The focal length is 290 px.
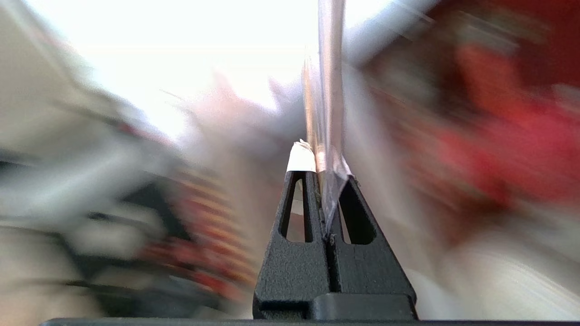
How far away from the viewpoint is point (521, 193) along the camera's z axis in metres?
0.312

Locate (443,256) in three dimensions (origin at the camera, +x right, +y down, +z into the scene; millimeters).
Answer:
(224, 139, 422)

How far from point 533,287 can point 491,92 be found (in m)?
0.232

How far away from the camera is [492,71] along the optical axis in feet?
1.053

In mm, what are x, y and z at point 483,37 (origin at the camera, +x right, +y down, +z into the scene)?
(212, -134, 318)

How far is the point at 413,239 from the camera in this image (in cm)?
41.3

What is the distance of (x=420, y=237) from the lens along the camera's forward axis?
1.352ft

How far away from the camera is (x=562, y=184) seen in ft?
0.915

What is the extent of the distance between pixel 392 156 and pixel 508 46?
0.182 metres

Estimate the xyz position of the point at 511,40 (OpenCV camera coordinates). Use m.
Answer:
(0.237, -0.128, 0.310)

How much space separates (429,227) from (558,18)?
0.277 m

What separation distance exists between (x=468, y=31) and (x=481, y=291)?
13.21 inches

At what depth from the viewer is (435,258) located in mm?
417

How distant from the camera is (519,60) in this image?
313 mm

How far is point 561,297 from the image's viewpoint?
319 mm

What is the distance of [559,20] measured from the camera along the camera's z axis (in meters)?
0.290
